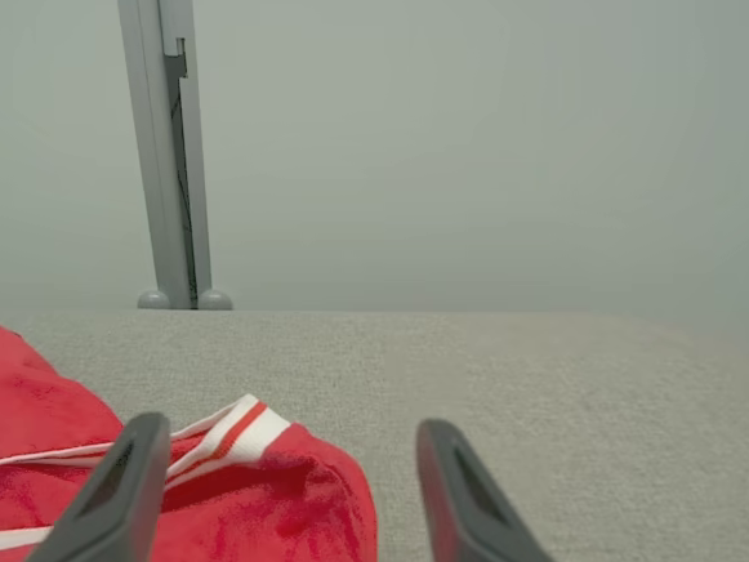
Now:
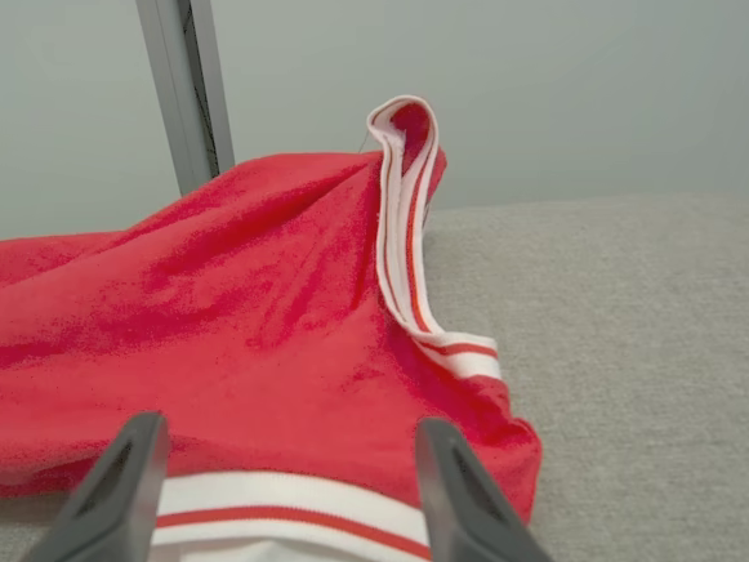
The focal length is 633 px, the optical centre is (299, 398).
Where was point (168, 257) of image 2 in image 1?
moved
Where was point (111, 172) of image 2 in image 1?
[92, 241]
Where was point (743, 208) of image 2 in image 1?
[656, 335]
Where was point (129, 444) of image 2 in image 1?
on the gripper
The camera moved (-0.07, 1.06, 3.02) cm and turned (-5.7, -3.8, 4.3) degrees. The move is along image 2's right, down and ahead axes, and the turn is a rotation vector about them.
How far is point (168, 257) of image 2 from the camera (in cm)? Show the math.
Match in image 1: it moved, so can't triangulate
Depth by eye ~ 28.2 cm
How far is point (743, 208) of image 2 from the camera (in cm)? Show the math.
Match in image 1: (656, 335)
Lens distortion: too large to triangulate
Depth by eye ~ 36.4 cm
